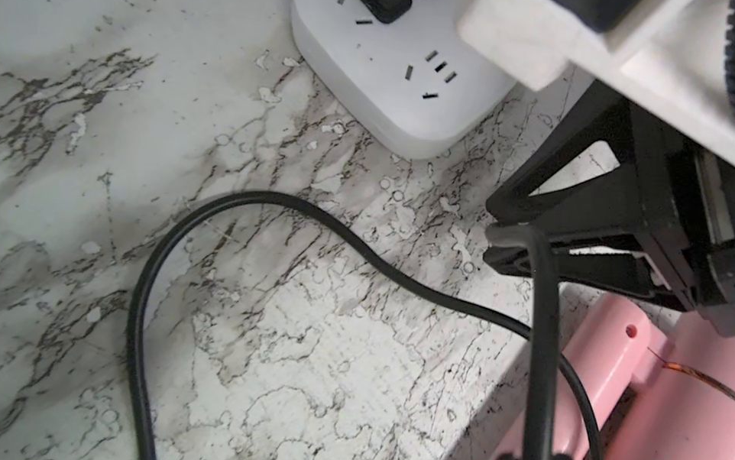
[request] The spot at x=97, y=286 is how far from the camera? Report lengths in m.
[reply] Around 0.226 m
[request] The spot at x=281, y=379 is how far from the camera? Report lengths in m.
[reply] Around 0.228 m
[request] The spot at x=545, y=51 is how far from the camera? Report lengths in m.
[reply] Around 0.100 m
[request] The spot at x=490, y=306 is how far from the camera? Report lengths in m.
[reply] Around 0.244 m
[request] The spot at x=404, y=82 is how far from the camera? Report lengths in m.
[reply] Around 0.226 m
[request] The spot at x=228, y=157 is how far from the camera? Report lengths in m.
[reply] Around 0.240 m
